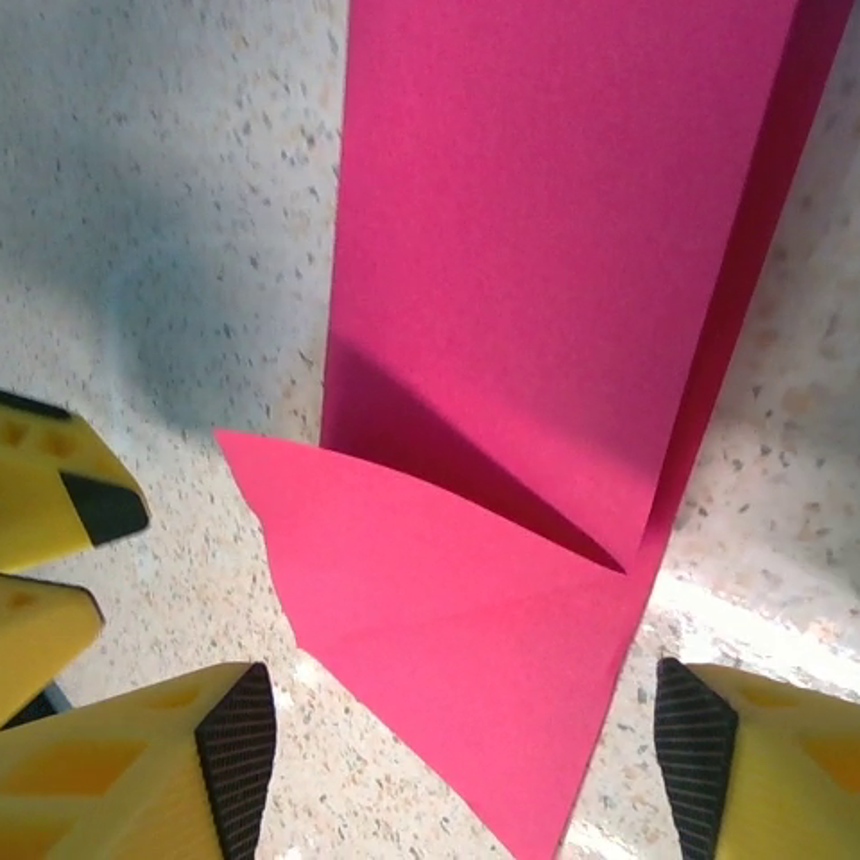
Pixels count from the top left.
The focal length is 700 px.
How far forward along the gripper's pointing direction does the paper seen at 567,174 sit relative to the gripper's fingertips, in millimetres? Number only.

60

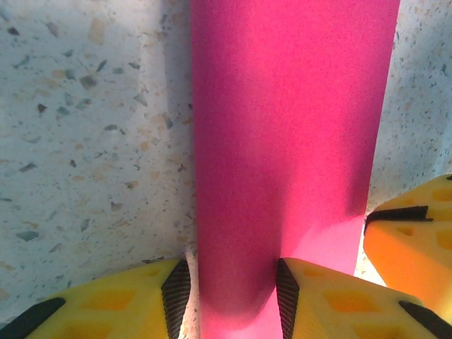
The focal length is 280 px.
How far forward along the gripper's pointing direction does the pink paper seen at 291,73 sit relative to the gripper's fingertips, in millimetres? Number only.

17

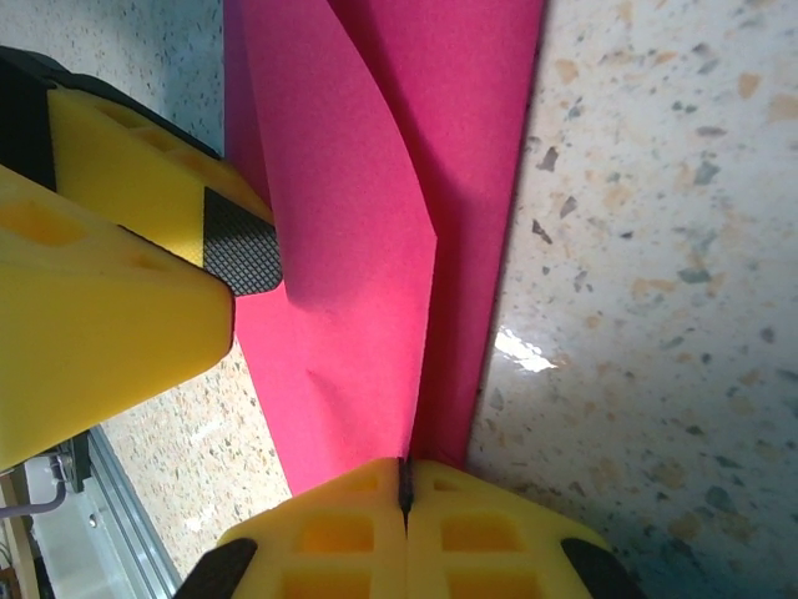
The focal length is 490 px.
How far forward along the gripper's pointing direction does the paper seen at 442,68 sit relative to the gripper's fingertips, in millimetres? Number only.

14

